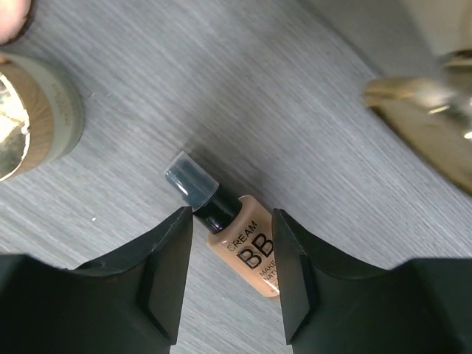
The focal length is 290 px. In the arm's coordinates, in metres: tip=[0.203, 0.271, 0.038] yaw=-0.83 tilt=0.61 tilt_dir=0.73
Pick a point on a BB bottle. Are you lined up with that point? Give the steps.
BB bottle: at (240, 247)
Where the gripper would land if lowered straight down: (231, 211)
Offset right in the picture ≈ 0.005 m
Offset up in the picture ≈ -0.014 m
Picture right, in the arm's axes = (cos(yaw), sin(yaw)) = (cos(-0.83), sin(-0.83)) = (0.675, -0.738)
Picture up, in the arm's axes = (-sin(yaw), cos(yaw)) = (0.738, 0.675)
Move = offset right × picture right + offset up × picture up = 0.005 × (0.675, -0.738) + (-0.014) × (0.738, 0.675) = (-0.007, -0.013) m
New position = tip + move = (0.203, 0.271) + (-0.007, -0.013) = (0.196, 0.258) m
Length of the move = √((-0.007)² + (-0.013)²) = 0.015 m
Lined up (within 0.02 m)? 0.015 < 0.02, so yes
